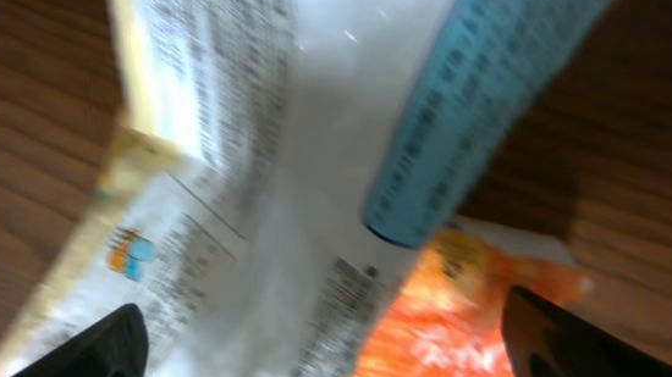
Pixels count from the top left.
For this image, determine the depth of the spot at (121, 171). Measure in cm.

The spot at (121, 171) sits about 12.5cm away.

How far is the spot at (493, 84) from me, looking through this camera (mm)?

It's 77mm away.

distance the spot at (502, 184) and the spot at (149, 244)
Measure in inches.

~4.4in

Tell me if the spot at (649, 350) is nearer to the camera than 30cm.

Yes.

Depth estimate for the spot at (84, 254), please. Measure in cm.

Its depth is about 12.2cm.

